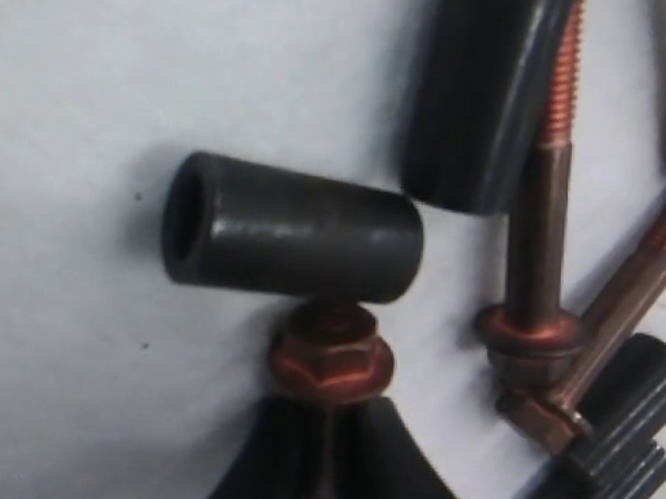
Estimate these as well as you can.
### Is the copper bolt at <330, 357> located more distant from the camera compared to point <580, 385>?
no

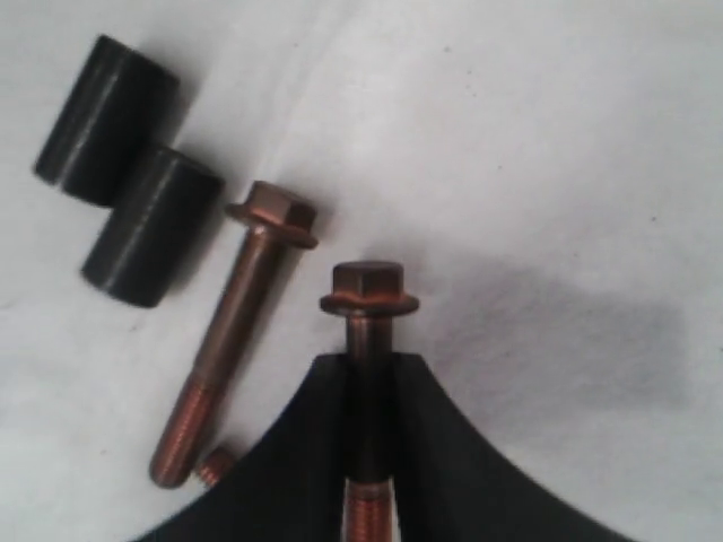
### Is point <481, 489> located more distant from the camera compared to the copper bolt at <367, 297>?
no

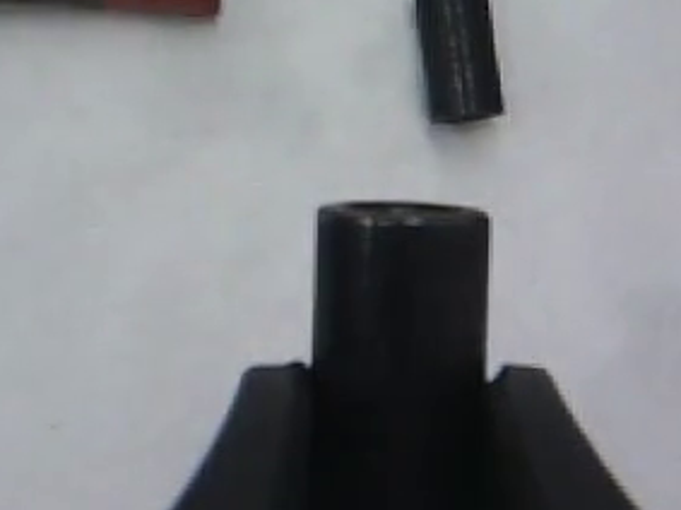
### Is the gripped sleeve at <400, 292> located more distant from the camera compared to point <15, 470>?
no

